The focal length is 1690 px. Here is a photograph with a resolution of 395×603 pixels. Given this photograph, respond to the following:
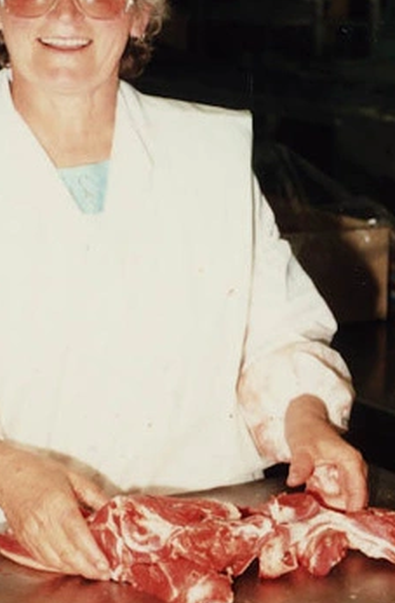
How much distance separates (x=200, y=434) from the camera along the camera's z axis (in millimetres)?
2451

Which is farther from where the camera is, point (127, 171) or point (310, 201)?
point (310, 201)

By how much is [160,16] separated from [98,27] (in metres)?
0.24

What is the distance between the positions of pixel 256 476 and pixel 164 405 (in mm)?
191

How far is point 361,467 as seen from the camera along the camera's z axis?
6.98 feet

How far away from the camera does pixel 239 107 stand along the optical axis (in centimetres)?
600

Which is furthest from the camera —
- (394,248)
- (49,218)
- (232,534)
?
(394,248)

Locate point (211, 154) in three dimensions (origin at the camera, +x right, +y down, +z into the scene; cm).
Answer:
(2, -22, 250)

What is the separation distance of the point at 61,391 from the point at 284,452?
32cm

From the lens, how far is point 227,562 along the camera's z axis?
6.34 ft

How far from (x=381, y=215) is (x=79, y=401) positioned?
1568mm

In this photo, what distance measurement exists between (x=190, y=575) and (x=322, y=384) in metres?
0.56

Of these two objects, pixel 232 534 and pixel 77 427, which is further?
pixel 77 427

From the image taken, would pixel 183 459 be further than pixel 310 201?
No

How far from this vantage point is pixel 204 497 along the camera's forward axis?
220cm

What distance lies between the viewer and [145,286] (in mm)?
2392

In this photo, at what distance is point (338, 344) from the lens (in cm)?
361

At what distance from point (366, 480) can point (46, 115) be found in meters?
0.70

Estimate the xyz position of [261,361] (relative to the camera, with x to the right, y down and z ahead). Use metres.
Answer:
(0.09, 0.09, 2.44)

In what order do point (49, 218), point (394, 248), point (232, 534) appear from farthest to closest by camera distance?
1. point (394, 248)
2. point (49, 218)
3. point (232, 534)

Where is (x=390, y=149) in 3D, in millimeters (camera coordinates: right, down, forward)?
(582, -459, 5160)

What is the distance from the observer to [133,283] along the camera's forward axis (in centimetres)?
238

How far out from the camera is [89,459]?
238cm
